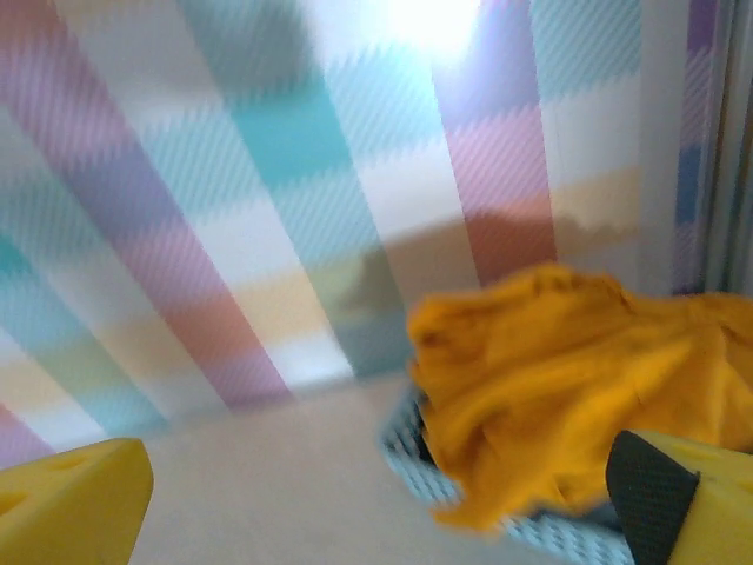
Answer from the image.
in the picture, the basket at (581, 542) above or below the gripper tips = below
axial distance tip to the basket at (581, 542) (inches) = 5.2
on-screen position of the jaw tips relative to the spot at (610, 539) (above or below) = above
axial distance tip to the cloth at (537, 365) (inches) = 7.2
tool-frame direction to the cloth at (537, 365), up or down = down
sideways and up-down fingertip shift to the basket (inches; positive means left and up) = -5.5, -8.6
